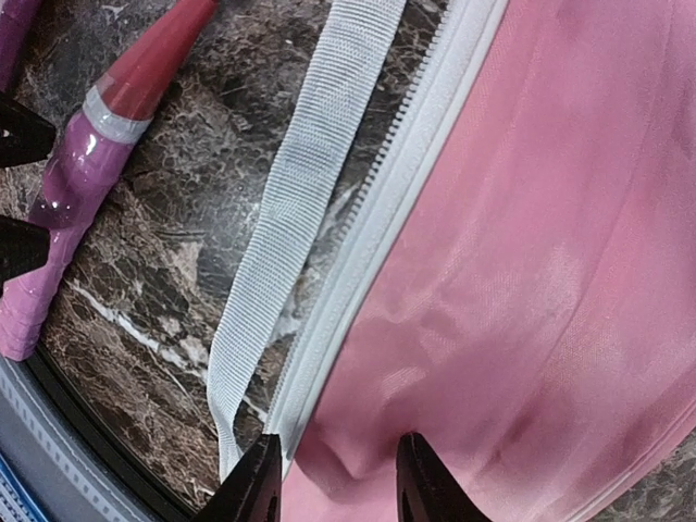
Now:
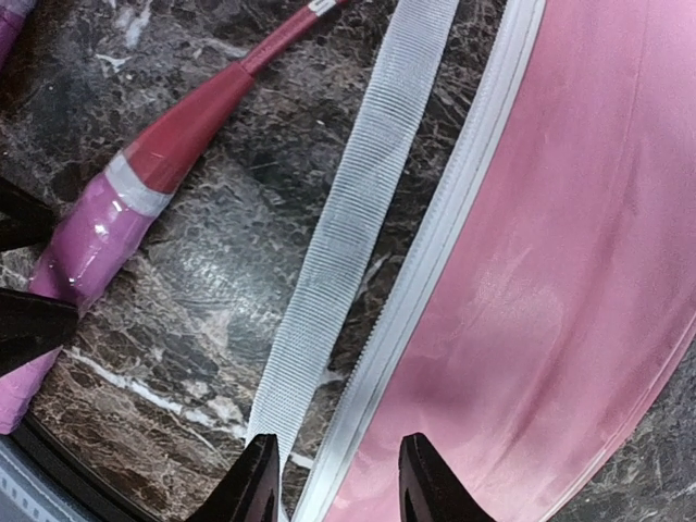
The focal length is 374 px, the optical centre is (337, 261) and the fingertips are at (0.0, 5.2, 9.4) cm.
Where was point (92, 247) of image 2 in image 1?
[73, 175]
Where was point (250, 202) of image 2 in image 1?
[219, 129]
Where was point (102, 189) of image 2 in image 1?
[79, 119]
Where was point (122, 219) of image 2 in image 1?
[98, 147]
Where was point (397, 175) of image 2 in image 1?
[368, 92]
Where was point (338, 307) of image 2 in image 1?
[300, 242]
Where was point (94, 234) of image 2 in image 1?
[73, 162]
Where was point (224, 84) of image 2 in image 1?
[189, 7]
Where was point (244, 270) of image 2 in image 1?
[211, 200]
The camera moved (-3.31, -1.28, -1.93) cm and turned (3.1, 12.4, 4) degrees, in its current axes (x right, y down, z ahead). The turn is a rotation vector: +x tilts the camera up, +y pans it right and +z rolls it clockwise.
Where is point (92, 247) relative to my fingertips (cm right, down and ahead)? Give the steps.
In image 1: (73, 175)
Lens distortion: too large to triangulate
Depth by eye ≈ 10.1 cm
Right of the camera ≈ -7.8 cm
Down from the camera ≈ -0.5 cm
From the fingertips = (right, down, depth) - fingertips = (-7.8, -0.5, 10.1) - (0.0, 5.2, 9.4) = (-7.8, -5.7, 0.7) cm
Would the fingertips close on that exact spot? no
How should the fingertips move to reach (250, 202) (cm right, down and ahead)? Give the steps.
In image 1: (219, 129)
Lens distortion: noticeable, but triangulation still works here
Corrected for the turn = (219, 129) rotated by (-3.1, -12.4, -4) degrees = (116, 151)
Parallax in x = 116 - 250 = -134 px
Pixels from centre = 116 - 337 = -221 px
Depth = (focal length × move right - pixels from centre × move ahead) / parallax = (374 × (-3.31) - (-221) × (-1.93)) / (-134) = (-1237.94 - 426.53) / (-134) = -1664.47 / (-134) = 12.4 cm
Right of the camera = (x - centre x) × depth / focal length = (250 - 337) × 12.4 / 374 = -2.9 cm
Down from the camera = (y - centre y) × depth / focal length = (202 - 261) × 12.4 / 374 = -2.0 cm
From the fingertips = (right, down, depth) - fingertips = (-2.9, -2.0, 12.4) - (0.0, 5.2, 9.4) = (-2.9, -7.2, 3.0) cm
Would the fingertips close on that exact spot? no
